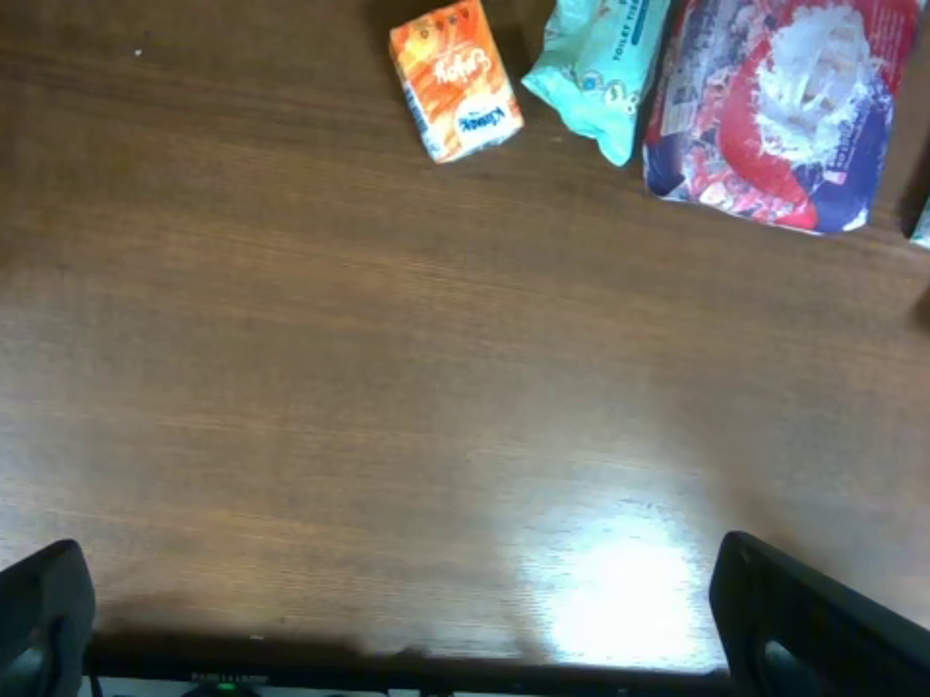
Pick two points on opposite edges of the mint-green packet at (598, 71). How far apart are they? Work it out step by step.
Real span: about 6.2 cm
Opposite edges: (540, 56), (649, 84)
Span in the image = sqrt((649 - 540)^2 + (84 - 56)^2) = 113 px
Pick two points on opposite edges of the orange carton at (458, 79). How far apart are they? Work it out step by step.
Real span: about 5.5 cm
Opposite edges: (408, 99), (502, 63)
Span in the image = sqrt((502 - 408)^2 + (99 - 63)^2) = 101 px
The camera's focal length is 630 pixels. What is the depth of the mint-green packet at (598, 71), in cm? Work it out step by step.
Depth = focal length * real span / span in the image = 630 * 6.2 / 113 = 34.6 cm
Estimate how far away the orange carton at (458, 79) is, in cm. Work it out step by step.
Depth = focal length * real span / span in the image = 630 * 5.5 / 101 = 34.3 cm
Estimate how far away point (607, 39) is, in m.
0.335
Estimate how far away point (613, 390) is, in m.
0.411
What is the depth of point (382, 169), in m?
0.371
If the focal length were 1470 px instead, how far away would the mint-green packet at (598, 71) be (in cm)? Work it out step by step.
Depth = focal length * real span / span in the image = 1470 * 6.2 / 113 = 80.7 cm
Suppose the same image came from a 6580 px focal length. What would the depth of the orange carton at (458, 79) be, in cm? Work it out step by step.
Depth = focal length * real span / span in the image = 6580 * 5.5 / 101 = 358.3 cm
